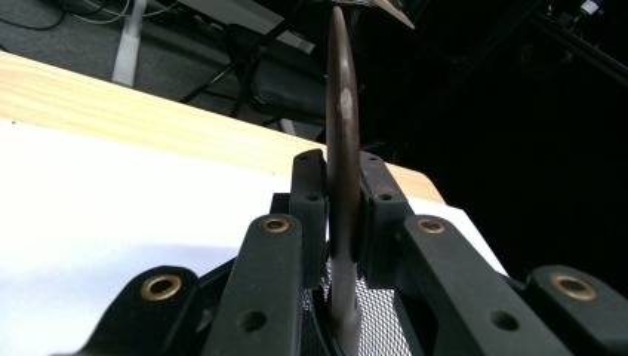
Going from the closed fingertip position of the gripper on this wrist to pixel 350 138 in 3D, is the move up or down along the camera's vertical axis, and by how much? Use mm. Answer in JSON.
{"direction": "up", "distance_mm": 18}

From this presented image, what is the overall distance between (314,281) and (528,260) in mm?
1199

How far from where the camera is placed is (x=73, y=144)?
0.224m

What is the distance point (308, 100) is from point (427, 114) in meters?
0.579

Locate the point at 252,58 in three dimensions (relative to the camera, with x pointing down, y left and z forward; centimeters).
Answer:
(-32.3, 16.5, 86.8)

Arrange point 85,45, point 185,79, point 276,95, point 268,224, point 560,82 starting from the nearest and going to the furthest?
point 268,224 < point 276,95 < point 560,82 < point 85,45 < point 185,79

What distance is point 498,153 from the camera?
116.3cm

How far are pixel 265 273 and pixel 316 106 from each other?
0.988 m

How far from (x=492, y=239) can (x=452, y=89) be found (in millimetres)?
581

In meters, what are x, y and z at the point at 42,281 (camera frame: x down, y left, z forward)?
(0.053, 0.141, 0.165)

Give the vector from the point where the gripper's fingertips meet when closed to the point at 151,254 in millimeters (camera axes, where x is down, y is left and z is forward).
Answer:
(42, 114, 93)

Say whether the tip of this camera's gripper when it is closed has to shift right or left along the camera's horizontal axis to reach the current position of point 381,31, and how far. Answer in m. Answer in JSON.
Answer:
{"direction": "right", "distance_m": 0.169}

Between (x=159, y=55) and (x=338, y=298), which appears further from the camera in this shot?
(x=159, y=55)

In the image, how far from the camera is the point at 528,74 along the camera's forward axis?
43.91 inches

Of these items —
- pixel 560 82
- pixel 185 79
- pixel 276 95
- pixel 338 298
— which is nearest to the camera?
pixel 338 298

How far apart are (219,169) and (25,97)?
15.4cm

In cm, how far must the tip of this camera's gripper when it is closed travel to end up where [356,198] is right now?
2.5

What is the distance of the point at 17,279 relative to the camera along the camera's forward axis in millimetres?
160

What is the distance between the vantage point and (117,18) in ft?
4.536

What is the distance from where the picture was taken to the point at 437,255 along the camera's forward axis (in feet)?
0.215

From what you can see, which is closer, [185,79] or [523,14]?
[523,14]

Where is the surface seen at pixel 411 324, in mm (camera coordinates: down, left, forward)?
(32, -21, 71)

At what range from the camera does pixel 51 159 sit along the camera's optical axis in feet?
0.682

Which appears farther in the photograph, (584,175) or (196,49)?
(196,49)

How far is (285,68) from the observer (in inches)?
41.06

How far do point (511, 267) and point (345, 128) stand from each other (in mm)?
1222

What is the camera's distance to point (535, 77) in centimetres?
109.5
